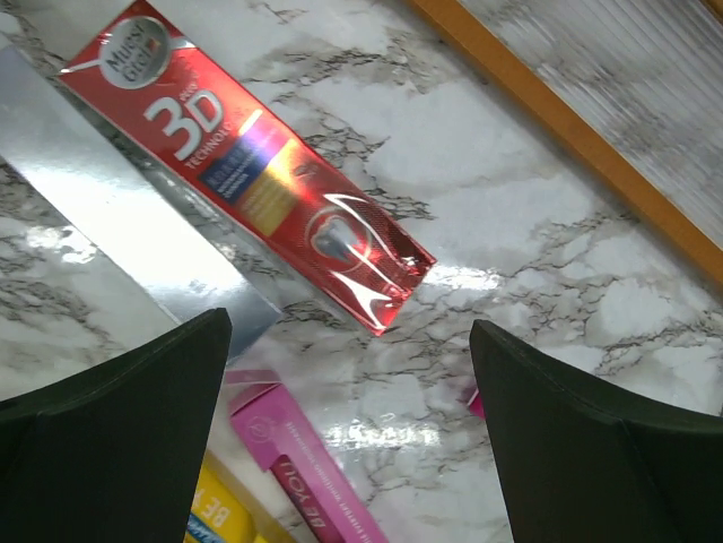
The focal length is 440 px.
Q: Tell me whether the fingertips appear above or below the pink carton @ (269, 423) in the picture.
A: above
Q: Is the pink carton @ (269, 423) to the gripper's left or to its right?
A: left
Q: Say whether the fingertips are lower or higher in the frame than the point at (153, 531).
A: higher
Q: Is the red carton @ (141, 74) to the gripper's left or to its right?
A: left
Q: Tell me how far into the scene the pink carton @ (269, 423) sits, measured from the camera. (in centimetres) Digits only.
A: 22
